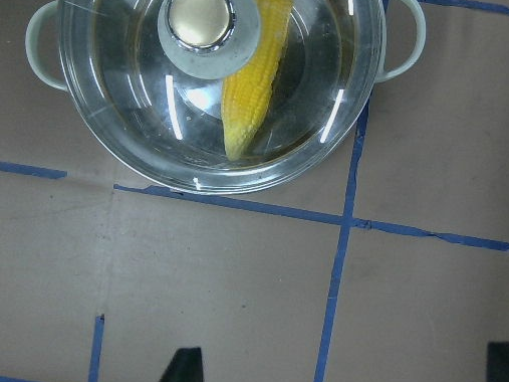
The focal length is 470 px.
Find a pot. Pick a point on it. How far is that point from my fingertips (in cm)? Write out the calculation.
Where the fingertips would meet: pixel (341, 354), depth ≈ 16.0 cm
Pot: pixel (161, 25), depth ≈ 30.6 cm
Forward = object depth - fingertip depth = 30.6 - 16.0 = 14.6 cm
Right of the fingertips ≈ -10.8 cm
Down from the fingertips ≈ -16.3 cm
Straight-line distance = sqrt(forward^2 + right^2 + down^2) = sqrt(14.6^2 + (-10.8)^2 + (-16.3)^2) = 24.4 cm
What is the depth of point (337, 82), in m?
0.366
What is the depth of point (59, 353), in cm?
51.3
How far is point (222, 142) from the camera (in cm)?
41.9
